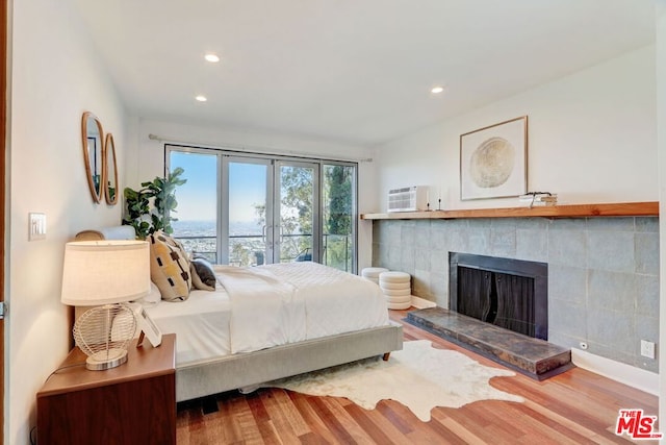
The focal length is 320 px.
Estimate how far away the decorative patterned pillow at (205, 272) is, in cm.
253.3
